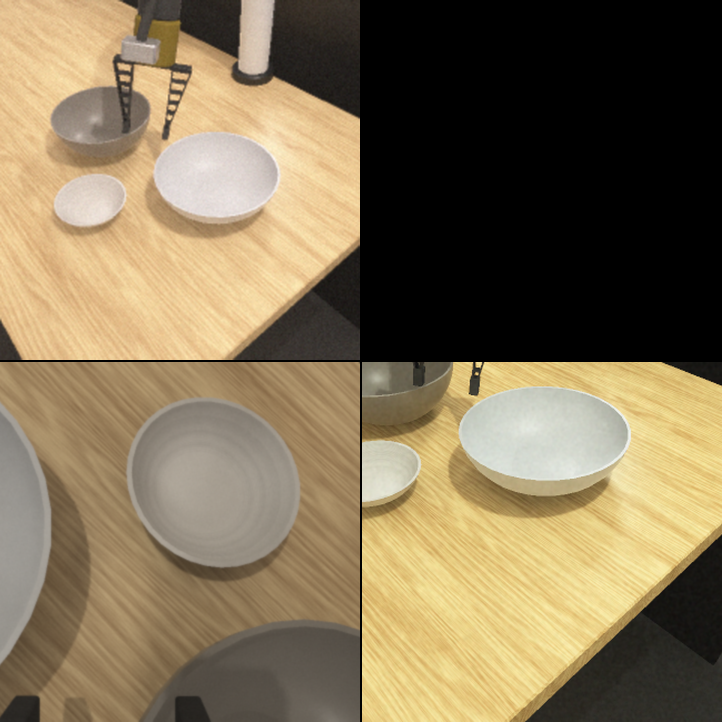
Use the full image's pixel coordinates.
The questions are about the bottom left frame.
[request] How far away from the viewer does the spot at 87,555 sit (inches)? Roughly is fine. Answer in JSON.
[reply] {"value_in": 8}
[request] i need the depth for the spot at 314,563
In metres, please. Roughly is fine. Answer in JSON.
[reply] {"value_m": 0.25}
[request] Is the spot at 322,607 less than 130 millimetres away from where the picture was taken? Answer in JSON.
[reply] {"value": false}
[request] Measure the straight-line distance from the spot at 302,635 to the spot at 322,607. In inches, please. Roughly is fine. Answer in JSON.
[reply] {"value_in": 3}
